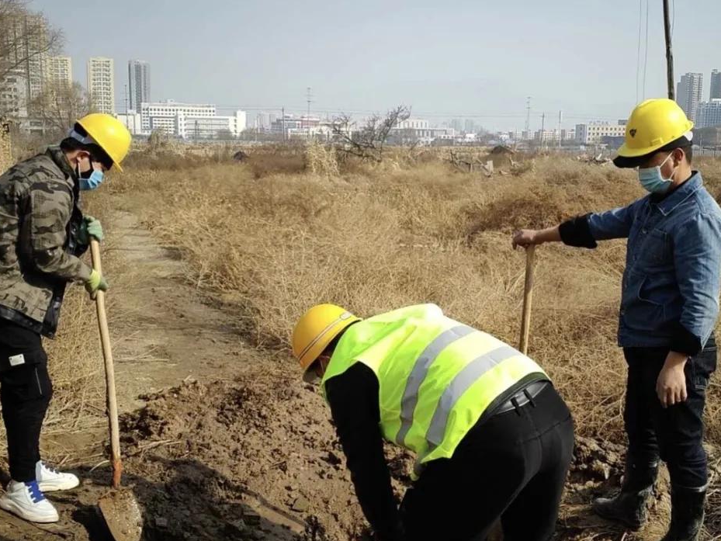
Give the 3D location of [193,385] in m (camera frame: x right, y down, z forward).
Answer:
(-1.21, 0.83, 5.00)

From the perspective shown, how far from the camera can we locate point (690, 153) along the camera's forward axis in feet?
9.24

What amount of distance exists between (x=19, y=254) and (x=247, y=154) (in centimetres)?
3436

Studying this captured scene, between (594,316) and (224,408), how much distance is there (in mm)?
3293

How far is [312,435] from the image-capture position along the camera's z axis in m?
4.28

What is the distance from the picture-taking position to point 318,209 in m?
12.1

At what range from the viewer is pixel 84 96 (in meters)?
45.2

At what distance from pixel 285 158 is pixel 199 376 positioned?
946 inches

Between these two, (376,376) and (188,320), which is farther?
(188,320)

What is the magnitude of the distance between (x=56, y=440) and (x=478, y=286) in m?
3.83

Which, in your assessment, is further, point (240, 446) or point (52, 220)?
point (240, 446)

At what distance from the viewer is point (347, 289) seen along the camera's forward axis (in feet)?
21.4

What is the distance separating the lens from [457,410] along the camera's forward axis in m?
1.93

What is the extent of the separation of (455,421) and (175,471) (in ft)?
7.73

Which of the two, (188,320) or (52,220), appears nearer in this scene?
(52,220)

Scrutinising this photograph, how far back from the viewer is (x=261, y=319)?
6.47 m

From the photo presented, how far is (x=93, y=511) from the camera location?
327 cm

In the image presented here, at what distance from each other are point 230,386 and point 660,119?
3.44m

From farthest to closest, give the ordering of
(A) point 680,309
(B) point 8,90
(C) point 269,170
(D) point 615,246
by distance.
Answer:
(B) point 8,90 → (C) point 269,170 → (D) point 615,246 → (A) point 680,309

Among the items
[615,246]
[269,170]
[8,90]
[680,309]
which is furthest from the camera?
[8,90]

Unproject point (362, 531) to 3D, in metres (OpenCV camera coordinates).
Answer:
(0.01, 1.36, 3.60)

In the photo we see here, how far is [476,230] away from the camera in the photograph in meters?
12.0

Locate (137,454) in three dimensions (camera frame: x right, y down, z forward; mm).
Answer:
(-1273, 1051, 3926)
